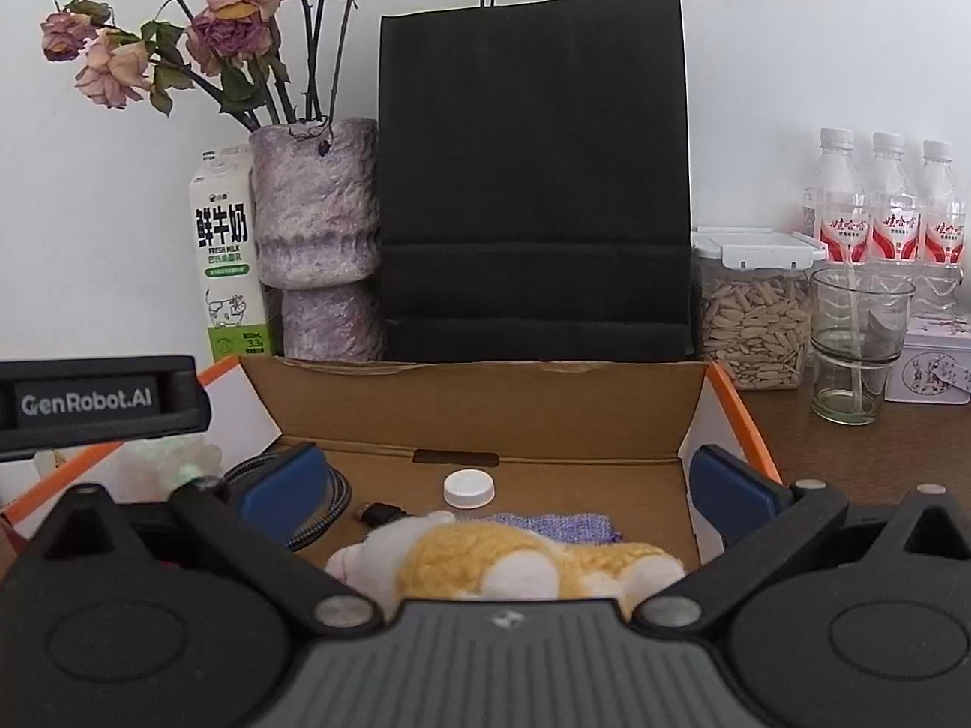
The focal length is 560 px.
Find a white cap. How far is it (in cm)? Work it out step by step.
Pixel: (469, 487)
Opposite edges: (443, 491), (495, 486)
Span in pixels = sqrt((495 - 443)^2 + (491 - 486)^2) = 52 px
Physical span ≈ 3.0 cm
Distance from the camera = focal length * physical span / span in pixels = 560 * 3.0 / 52 = 32.3 cm
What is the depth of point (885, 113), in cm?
43.2
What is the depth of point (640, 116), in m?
0.38
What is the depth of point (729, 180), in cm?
48.6
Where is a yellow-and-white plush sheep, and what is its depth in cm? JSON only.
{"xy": [510, 562], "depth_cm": 14.1}
